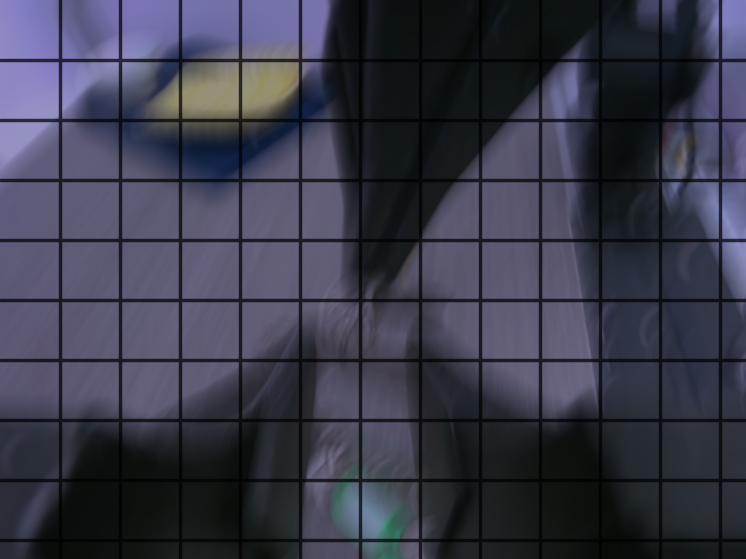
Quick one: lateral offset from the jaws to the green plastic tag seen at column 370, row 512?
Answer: Right by 1 millimeter.
